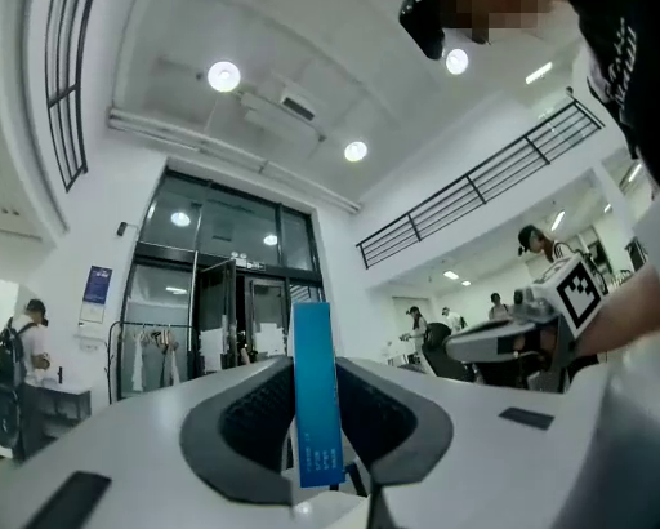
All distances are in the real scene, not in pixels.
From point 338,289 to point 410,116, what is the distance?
4.254m

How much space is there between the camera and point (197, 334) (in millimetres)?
2234

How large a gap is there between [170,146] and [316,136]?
3064 mm

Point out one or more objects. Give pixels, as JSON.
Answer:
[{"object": "package", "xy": [316, 394]}]

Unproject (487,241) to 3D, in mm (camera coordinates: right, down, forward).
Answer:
(3239, -453, 3423)

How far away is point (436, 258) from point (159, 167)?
552.6 centimetres

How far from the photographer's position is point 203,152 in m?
2.998

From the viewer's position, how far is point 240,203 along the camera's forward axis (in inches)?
148.82

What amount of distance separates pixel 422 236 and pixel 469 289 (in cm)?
375.5

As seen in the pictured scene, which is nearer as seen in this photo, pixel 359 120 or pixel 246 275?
pixel 246 275

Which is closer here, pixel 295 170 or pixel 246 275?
pixel 246 275

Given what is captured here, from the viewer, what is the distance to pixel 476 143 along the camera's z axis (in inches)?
128.36

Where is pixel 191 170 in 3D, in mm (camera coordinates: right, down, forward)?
(-2671, -1845, 3029)

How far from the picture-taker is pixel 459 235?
11.189ft

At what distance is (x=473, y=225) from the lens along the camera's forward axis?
10.564 ft

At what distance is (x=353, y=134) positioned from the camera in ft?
13.205

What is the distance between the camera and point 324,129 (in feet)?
12.496

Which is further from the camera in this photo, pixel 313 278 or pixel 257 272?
pixel 313 278
